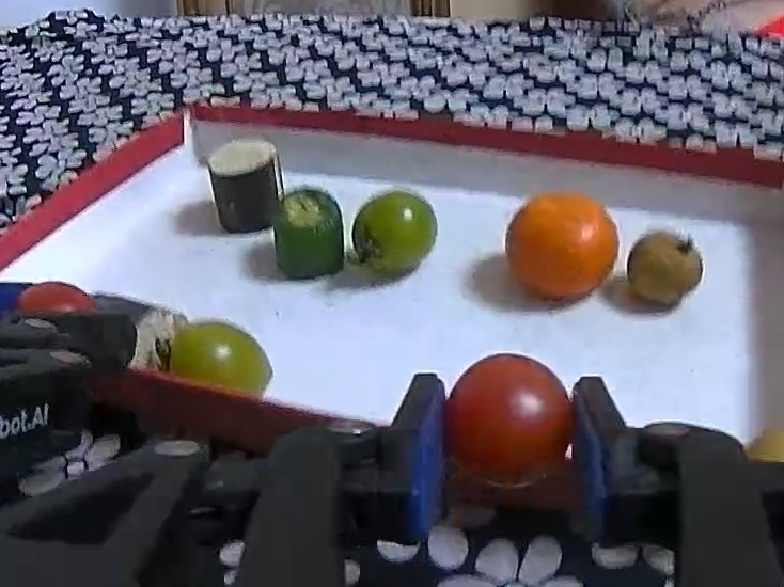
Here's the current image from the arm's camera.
The green tomato seen at (397,223) has a depth from the camera of 312 mm.
The real-world width of the small orange seen at (563,242) is close to 42 mm.
From where the picture was taken, the small orange seen at (563,242) is about 295 mm away.
A gripper closing on the green tomato seen at (397,223) needs an opening of about 34 mm.
